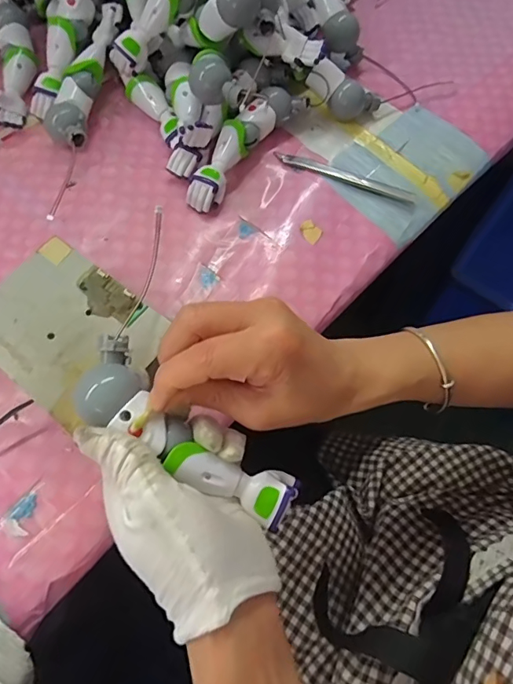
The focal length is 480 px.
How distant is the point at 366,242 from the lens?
41.3 centimetres

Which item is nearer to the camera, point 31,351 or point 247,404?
point 247,404

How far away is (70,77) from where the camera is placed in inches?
16.69

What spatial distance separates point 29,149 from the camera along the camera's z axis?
0.445m

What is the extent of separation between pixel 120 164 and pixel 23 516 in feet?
0.990

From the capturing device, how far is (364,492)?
49.7 centimetres

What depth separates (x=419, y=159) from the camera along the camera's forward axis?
1.452ft

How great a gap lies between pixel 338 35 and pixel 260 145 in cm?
14.0

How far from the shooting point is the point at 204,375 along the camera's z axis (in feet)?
0.802

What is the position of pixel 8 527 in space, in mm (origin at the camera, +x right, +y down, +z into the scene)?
(-162, 120, 324)

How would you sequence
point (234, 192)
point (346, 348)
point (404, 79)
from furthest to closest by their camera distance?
point (404, 79)
point (234, 192)
point (346, 348)

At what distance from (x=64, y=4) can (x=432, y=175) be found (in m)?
0.382

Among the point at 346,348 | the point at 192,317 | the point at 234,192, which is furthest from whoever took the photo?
the point at 234,192

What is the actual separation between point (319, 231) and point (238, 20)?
0.622ft

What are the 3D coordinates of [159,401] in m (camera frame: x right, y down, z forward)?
(-0.051, 0.031, 0.254)

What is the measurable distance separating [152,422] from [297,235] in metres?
0.216

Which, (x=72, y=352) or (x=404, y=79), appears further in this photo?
(x=404, y=79)

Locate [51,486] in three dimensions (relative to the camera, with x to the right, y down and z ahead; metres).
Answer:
(-0.139, 0.097, 0.334)

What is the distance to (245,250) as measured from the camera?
40.4 centimetres

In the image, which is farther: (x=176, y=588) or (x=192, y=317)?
(x=192, y=317)

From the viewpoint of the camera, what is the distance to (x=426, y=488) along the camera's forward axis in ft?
1.587

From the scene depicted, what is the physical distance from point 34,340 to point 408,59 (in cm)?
46.3

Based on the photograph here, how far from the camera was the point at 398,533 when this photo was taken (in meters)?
0.434
